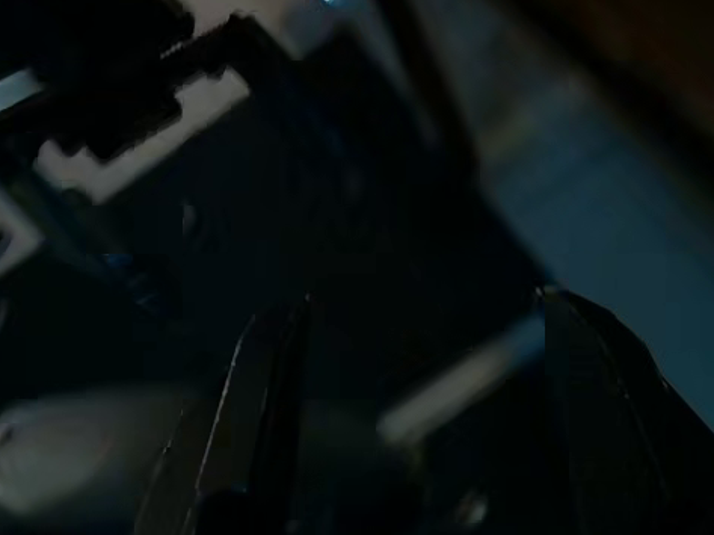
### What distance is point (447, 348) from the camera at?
In camera coordinates, point (447, 348) has a depth of 95.4 centimeters.

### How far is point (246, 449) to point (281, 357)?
The vector from point (246, 449) to point (281, 357) has a length of 1.6 centimeters.

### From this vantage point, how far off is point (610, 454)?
In camera coordinates, point (610, 454) has a depth of 8.3 centimeters.

